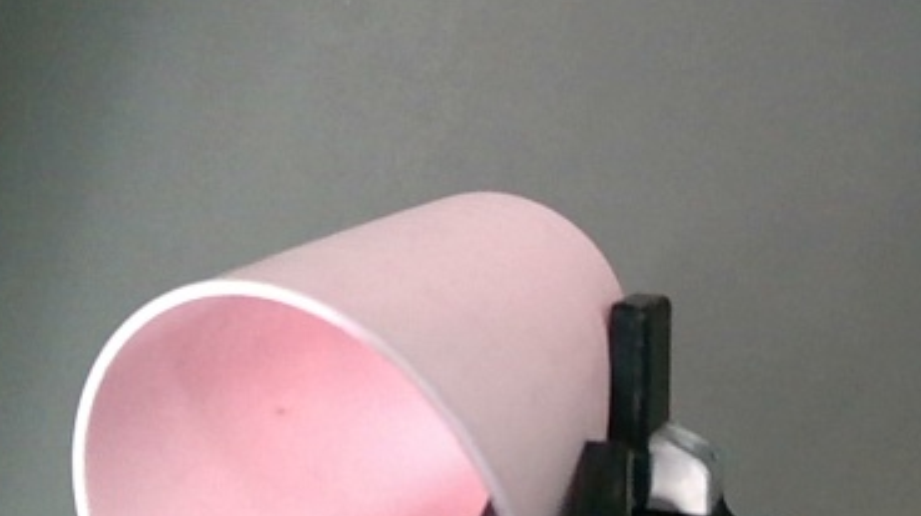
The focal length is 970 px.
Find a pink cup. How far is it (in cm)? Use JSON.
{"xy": [320, 407], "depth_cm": 21.0}
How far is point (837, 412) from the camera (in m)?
0.63
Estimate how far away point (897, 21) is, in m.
0.53
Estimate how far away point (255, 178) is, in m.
0.62
